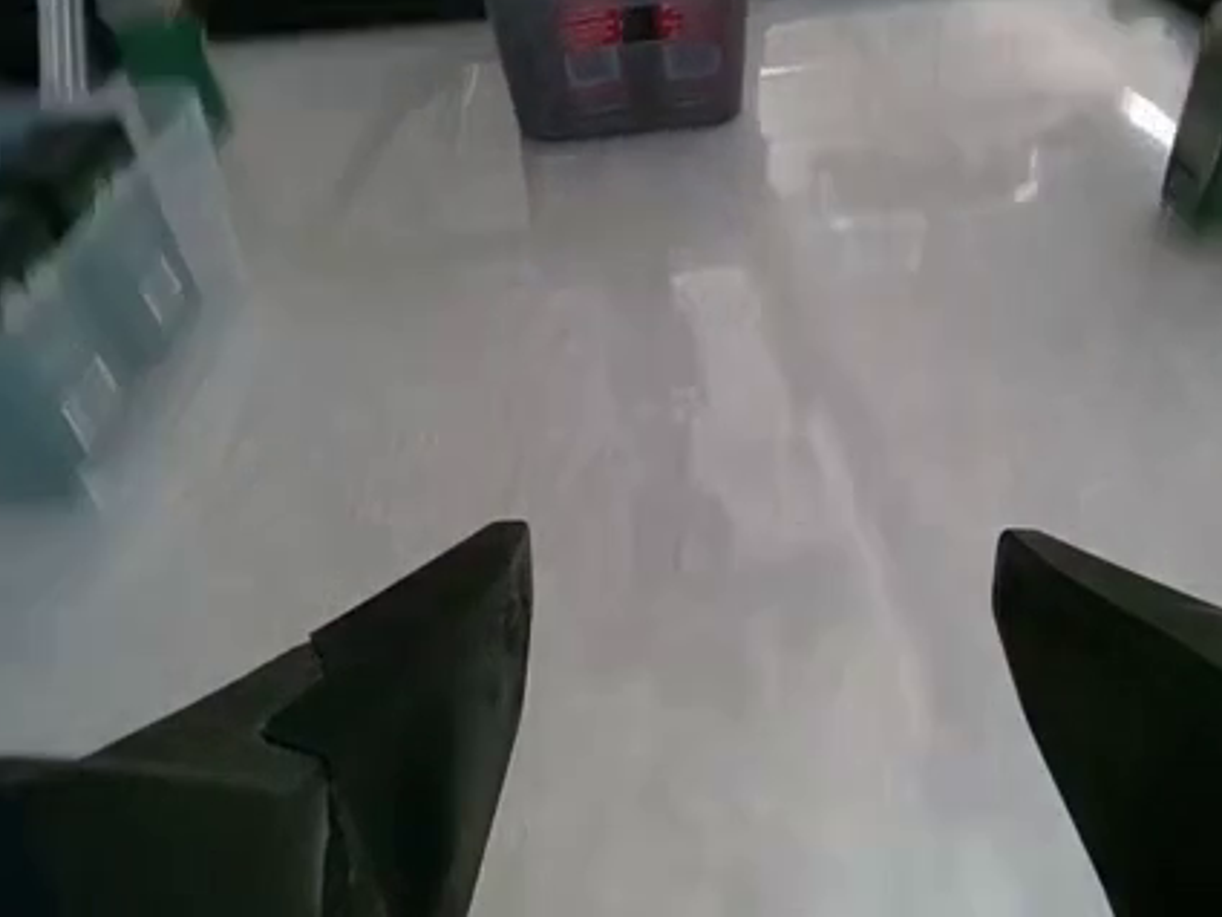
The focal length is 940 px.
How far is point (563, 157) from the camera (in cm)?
50.9
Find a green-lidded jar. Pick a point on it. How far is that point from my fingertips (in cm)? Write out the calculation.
Where the fingertips would meet: at (771, 566), depth ≈ 10.9 cm
Green-lidded jar: at (159, 33), depth ≈ 50.2 cm
Forward = object depth − fingertip depth = 50.2 − 10.9 = 39.3 cm
Right of the fingertips ≈ -29.1 cm
Down from the fingertips ≈ -22.0 cm
Distance = √(forward² + right² + down²) = √(39.3² + (-29.1)² + (-22.0)²) = 53.6 cm
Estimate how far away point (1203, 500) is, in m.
0.283
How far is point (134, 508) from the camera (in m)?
0.309
